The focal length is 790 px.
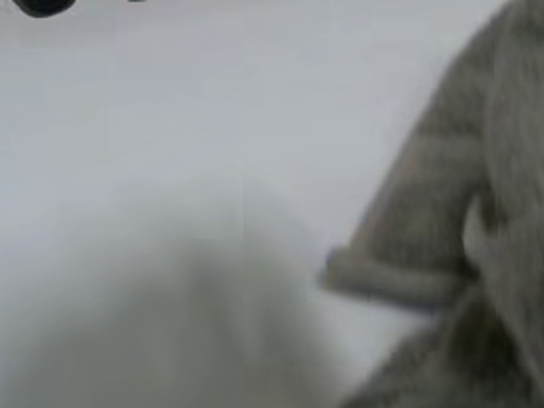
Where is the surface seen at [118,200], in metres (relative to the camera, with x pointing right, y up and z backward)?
(-0.074, 0.002, -0.398)

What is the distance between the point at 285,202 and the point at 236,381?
0.111m

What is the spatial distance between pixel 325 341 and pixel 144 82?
0.236 metres

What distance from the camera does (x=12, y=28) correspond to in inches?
21.92

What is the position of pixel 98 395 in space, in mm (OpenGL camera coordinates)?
(-65, -73, -306)

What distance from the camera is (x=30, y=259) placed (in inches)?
14.52

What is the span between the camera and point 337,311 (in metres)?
0.330

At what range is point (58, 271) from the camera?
36.2 centimetres

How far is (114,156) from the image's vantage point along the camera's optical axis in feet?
1.403

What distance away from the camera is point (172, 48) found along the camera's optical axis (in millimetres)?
522

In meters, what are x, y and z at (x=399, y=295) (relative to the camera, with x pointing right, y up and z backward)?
(0.054, -0.039, -0.328)

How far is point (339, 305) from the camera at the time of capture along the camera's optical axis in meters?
0.333

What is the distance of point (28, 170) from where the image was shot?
1.383ft

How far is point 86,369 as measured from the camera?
1.040ft
